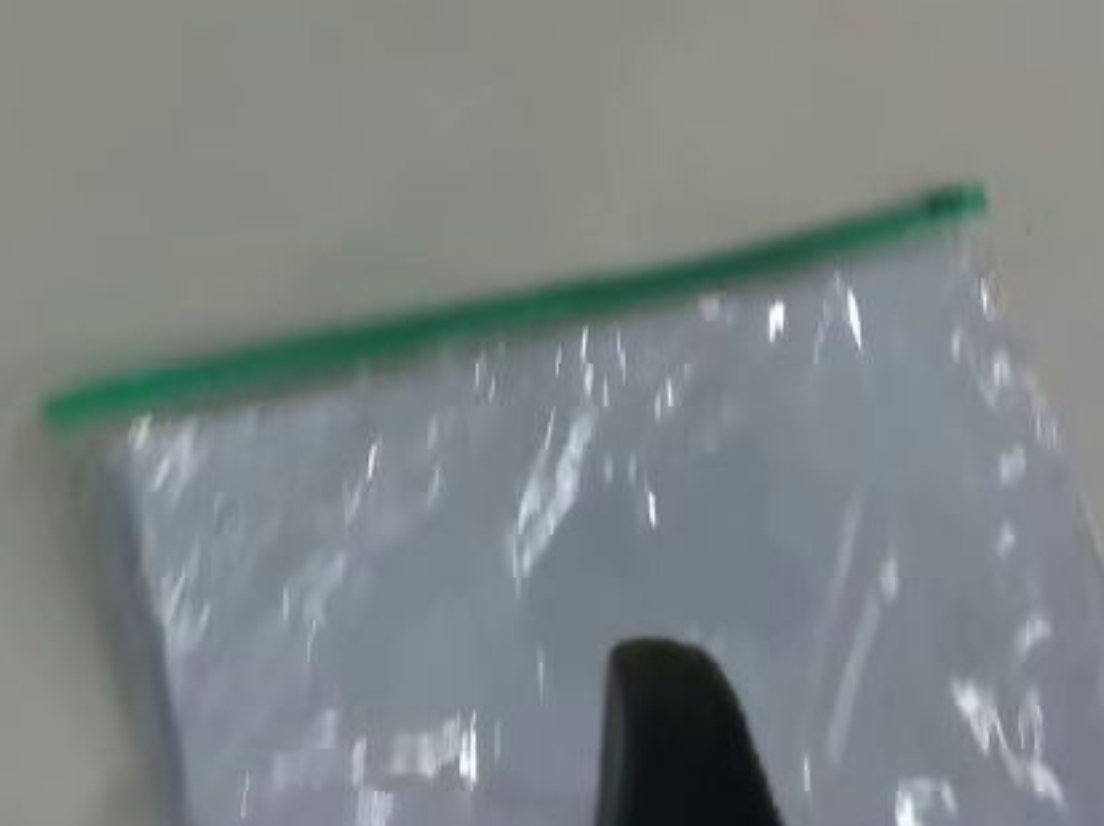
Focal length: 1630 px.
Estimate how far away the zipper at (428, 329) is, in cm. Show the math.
True size ≈ 27.7 cm
Edge pixels: (44, 416), (986, 203)
Size in the image = √((986 - 44)² + (416 - 203)²) = 966 px
Distance = focal length · true size / size in the image = 1630 · 27.7 / 966 = 46.7 cm
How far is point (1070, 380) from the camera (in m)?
0.48
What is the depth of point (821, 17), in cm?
49.4
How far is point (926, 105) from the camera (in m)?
0.49
